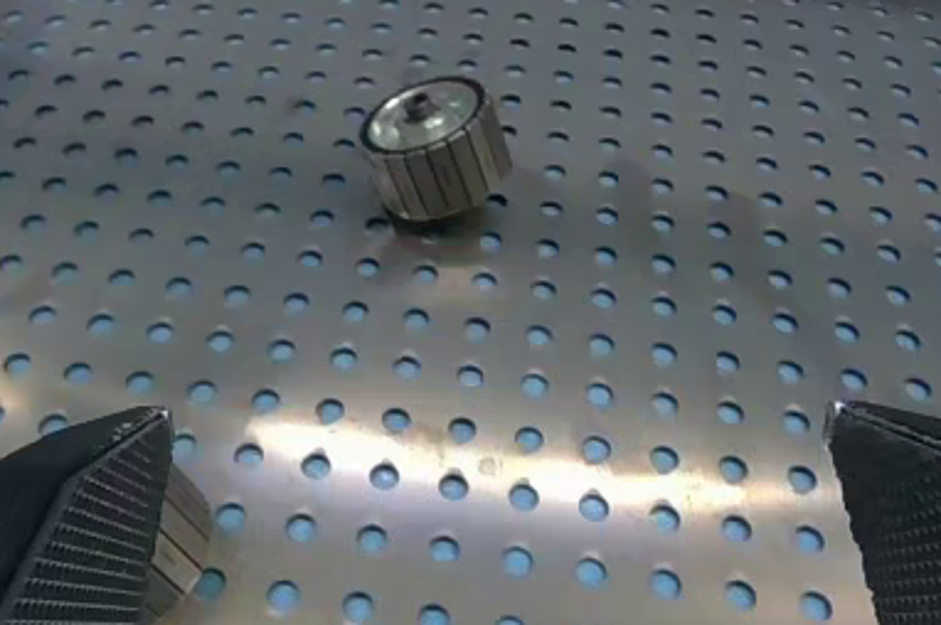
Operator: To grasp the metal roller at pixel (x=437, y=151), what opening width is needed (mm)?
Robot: Something like 36 millimetres.
